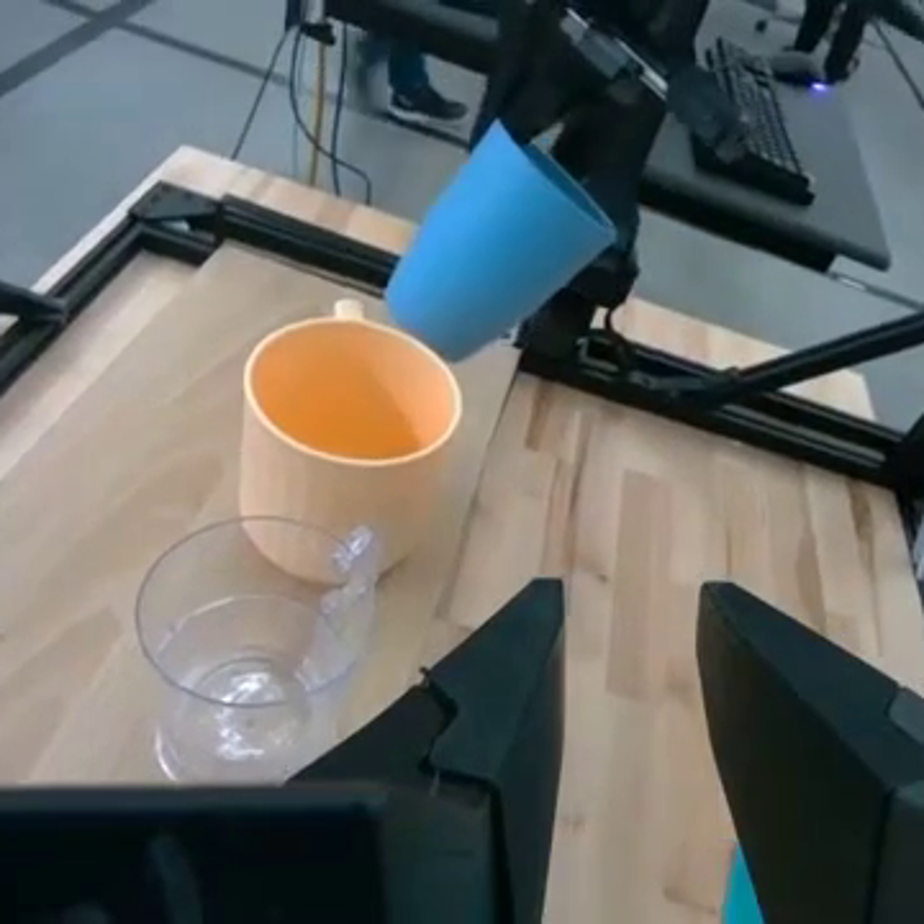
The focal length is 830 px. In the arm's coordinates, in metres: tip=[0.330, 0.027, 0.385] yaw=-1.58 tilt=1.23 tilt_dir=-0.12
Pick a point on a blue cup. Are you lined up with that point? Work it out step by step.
Blue cup: at (514, 232)
Going straight down, the gripper lands: below the picture
Error right in the picture: about -0.007 m
Error up in the picture: about 0.280 m
Picture right, in the arm's axes = (cos(yaw), sin(yaw)) = (cos(-1.58), sin(-1.58)) = (-0.009, -1.000)
Picture up, in the arm's axes = (-sin(yaw), cos(yaw)) = (1.000, -0.009)
Move = error right * picture right + error up * picture up = -0.007 * (-0.009, -1.000) + 0.280 * (1.000, -0.009) = (0.280, 0.004) m
New position = tip + move = (0.330, 0.027) + (0.280, 0.004) = (0.610, 0.031) m
Length of the move = sqrt(0.280^2 + 0.004^2) = 0.280 m
Lined up (within 0.02 m)? 0.280 >= 0.02, so no
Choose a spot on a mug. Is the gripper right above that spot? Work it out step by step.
Mug: at (350, 388)
Going straight down, the gripper lands: below the picture
Error right in the picture: about -0.061 m
Error up in the picture: about 0.229 m
Picture right, in the arm's axes = (cos(yaw), sin(yaw)) = (cos(-1.58), sin(-1.58)) = (-0.009, -1.000)
Picture up, in the arm's axes = (-sin(yaw), cos(yaw)) = (1.000, -0.009)
Move = error right * picture right + error up * picture up = -0.061 * (-0.009, -1.000) + 0.229 * (1.000, -0.009) = (0.230, 0.059) m
New position = tip + move = (0.330, 0.027) + (0.230, 0.059) = (0.560, 0.086) m
Length of the move = sqrt(0.230^2 + 0.059^2) = 0.237 m
Lined up (within 0.02 m)? 0.237 >= 0.02, so no
